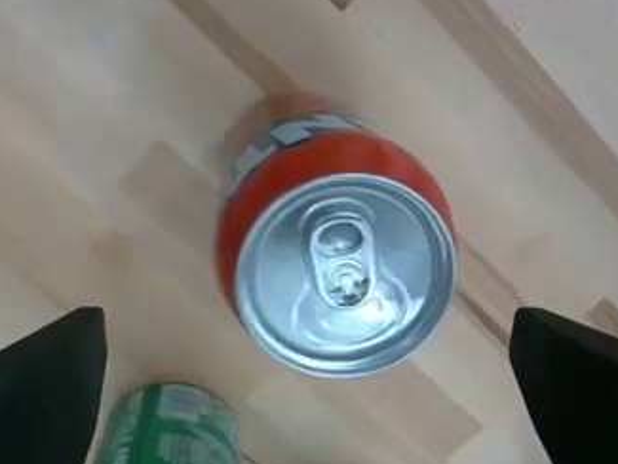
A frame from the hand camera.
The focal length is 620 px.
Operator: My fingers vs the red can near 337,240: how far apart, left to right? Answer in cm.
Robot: right 0.6 cm
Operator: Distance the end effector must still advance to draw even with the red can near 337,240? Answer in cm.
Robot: 4.0 cm
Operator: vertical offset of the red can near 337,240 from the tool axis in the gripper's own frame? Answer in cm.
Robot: up 0.3 cm
